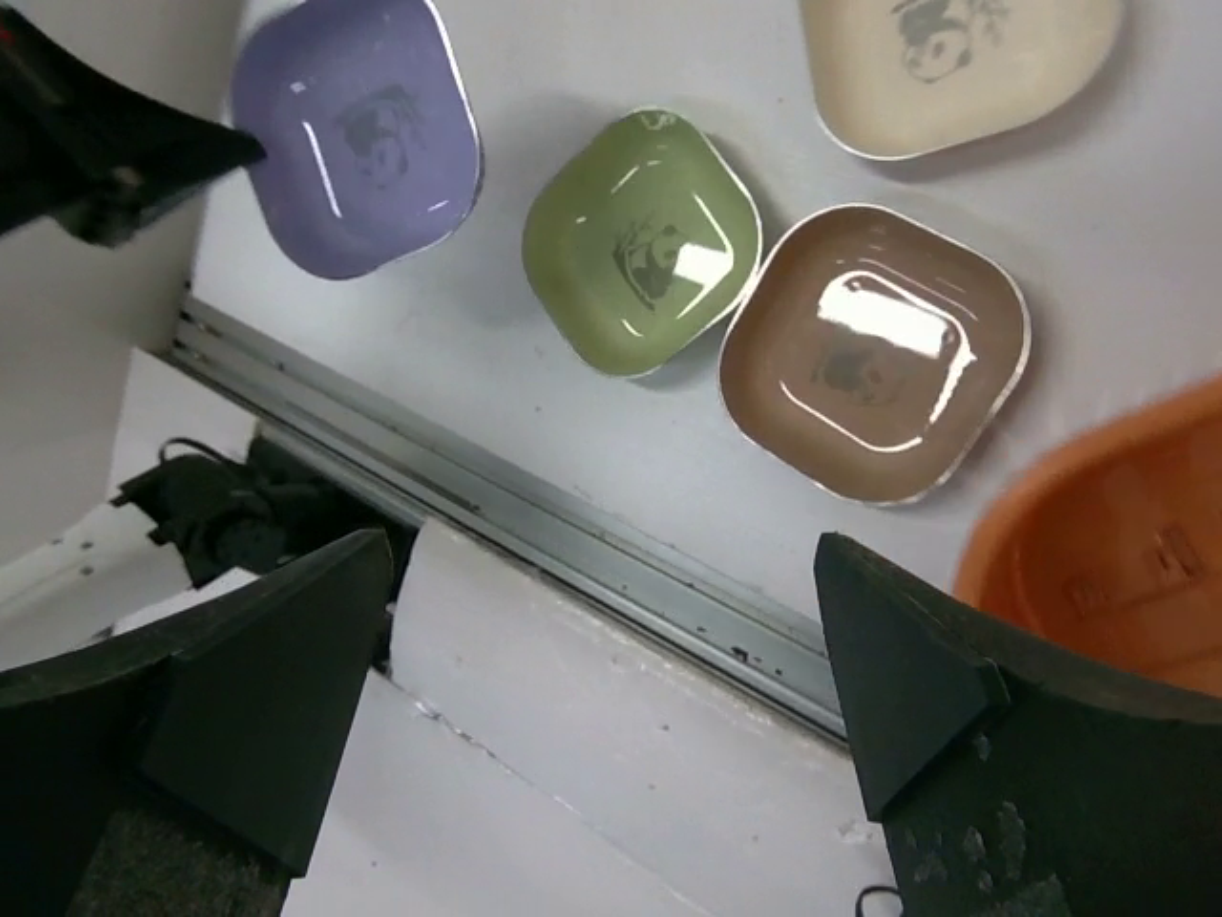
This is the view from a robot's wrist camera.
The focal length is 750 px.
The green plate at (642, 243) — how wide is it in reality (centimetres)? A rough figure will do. Approx. 14 cm.
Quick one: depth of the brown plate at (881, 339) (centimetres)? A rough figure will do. Approx. 42 cm.
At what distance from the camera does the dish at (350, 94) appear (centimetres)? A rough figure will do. Approx. 41 cm.
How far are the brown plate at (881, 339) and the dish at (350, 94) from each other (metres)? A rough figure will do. Approx. 0.33 m.
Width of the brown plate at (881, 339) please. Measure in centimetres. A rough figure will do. Approx. 15 cm.
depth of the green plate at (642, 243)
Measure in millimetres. Approx. 487 mm.
